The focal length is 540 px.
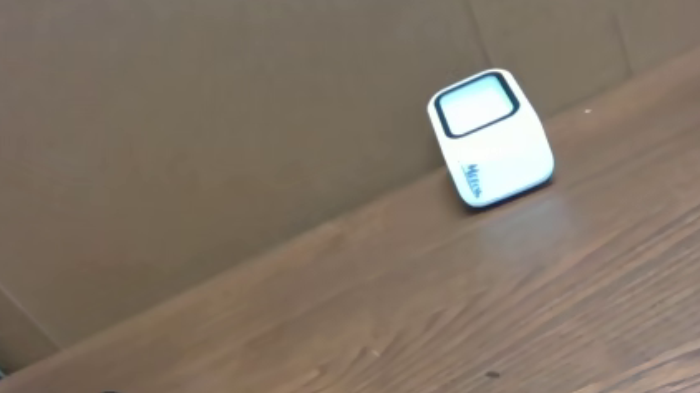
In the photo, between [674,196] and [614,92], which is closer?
[674,196]

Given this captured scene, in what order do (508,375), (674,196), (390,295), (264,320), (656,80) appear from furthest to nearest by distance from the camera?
(656,80) > (264,320) > (390,295) > (674,196) > (508,375)

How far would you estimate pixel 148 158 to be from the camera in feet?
2.094

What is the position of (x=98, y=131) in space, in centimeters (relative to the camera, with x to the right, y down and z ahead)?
(-27.6, -7.0, 62.5)

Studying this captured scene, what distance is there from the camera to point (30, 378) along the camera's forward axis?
2.154ft

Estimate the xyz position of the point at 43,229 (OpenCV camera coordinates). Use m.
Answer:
(-0.366, 0.041, 0.675)

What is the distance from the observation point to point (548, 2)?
1.873ft

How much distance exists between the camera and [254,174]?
2.123 ft

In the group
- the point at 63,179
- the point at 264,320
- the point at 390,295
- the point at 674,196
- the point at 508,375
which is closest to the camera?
the point at 508,375

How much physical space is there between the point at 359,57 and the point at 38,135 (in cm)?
36.3

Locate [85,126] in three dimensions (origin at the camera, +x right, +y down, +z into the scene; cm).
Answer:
(-28.9, -7.5, 62.3)

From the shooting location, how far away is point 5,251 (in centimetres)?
68.7

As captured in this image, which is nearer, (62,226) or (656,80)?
(656,80)

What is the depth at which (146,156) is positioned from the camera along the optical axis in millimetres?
638

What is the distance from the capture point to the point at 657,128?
0.473 m

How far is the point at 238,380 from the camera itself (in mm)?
445

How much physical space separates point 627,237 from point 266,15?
0.411 meters

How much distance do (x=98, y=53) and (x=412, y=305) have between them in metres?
0.422

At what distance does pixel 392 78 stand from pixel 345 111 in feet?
0.208

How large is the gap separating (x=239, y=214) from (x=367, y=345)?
31.6 centimetres

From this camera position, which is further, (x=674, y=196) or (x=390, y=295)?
(x=390, y=295)

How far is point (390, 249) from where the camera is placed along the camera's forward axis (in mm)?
514

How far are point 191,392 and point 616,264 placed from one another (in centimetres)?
35.8
